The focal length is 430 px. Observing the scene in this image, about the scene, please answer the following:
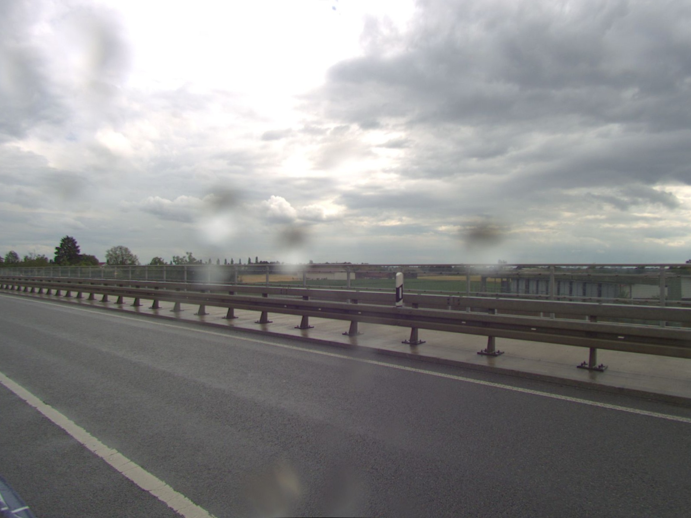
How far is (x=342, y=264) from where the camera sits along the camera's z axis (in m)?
12.6

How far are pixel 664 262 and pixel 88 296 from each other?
20.7 meters

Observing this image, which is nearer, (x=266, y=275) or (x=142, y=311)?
(x=142, y=311)

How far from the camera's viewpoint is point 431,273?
1073 centimetres

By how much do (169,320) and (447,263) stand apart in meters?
7.21

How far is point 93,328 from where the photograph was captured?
978cm

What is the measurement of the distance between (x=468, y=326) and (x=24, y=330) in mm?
9569

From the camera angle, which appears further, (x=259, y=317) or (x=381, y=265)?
(x=381, y=265)

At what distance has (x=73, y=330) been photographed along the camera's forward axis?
9423 mm

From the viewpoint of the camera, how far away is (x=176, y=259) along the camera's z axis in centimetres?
7227

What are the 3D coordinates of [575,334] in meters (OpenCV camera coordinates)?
(2.96, 0.94, 5.70)

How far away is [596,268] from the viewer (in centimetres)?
852

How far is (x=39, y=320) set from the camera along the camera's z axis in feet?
36.9

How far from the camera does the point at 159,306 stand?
1376cm

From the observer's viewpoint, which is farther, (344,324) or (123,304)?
(123,304)

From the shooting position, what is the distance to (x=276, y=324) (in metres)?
9.53

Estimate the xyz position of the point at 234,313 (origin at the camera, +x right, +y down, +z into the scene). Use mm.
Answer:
(-2831, 1345, 10820)

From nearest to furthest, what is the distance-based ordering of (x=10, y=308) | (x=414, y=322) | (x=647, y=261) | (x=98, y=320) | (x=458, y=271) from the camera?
(x=414, y=322) < (x=647, y=261) < (x=458, y=271) < (x=98, y=320) < (x=10, y=308)

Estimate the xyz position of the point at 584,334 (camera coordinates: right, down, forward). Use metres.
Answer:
(3.01, 0.93, 5.58)

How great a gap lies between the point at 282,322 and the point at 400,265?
3.44 metres

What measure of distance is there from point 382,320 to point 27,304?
15.2 meters

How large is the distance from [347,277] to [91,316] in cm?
744

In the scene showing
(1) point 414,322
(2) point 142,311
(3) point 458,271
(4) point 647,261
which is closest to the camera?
(1) point 414,322
